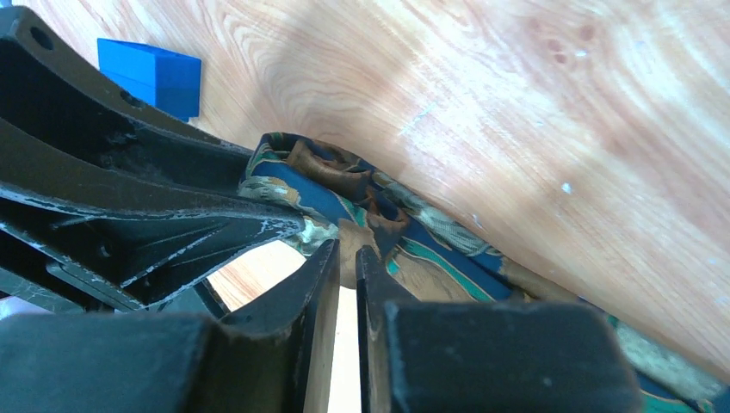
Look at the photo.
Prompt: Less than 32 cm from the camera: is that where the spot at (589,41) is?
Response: yes

